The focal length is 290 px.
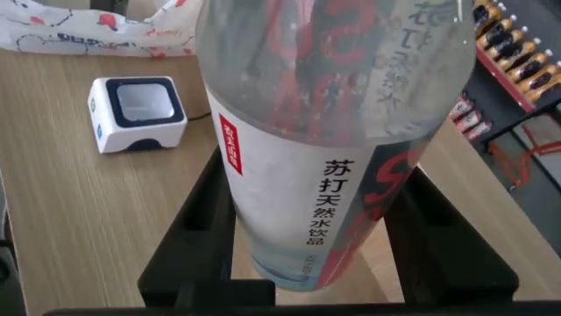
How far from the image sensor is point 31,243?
0.958 ft

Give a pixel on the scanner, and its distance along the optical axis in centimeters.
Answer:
(138,111), 38.1 centimeters

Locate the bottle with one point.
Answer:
(337,132)

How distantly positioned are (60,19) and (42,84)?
0.094 metres

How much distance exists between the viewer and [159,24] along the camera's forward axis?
1.565ft

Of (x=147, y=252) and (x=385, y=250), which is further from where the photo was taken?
(x=385, y=250)

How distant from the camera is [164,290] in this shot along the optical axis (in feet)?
0.226

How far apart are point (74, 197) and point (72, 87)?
171mm

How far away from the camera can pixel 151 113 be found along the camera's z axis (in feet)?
1.277

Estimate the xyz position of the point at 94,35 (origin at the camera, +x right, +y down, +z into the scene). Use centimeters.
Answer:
(-28.1, -18.4, 43.1)

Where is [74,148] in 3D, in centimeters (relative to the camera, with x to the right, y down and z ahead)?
(-26.1, -1.0, 36.3)

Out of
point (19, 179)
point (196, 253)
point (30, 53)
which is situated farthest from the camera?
point (30, 53)

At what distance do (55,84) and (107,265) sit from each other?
25.9 centimetres

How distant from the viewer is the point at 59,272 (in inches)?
11.51

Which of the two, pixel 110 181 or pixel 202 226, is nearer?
pixel 202 226

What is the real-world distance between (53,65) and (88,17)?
8.5cm

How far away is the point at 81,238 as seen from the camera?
318mm

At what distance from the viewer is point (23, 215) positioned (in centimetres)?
29.9

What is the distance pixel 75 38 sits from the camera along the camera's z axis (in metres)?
0.423
